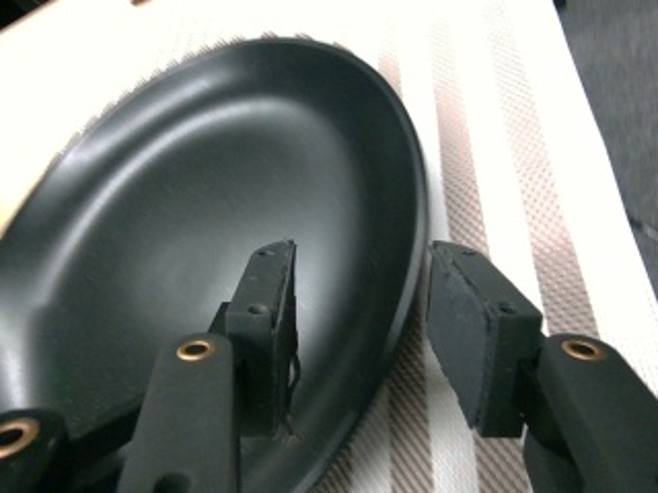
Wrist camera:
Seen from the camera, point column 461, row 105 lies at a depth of 6 inches.
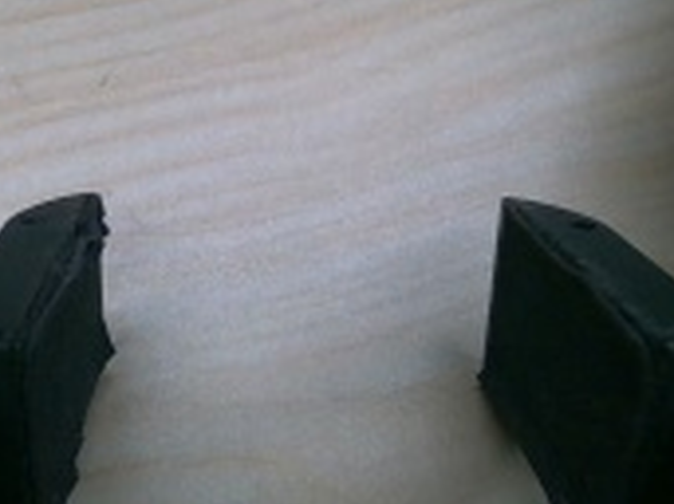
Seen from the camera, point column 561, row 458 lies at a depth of 3 inches.
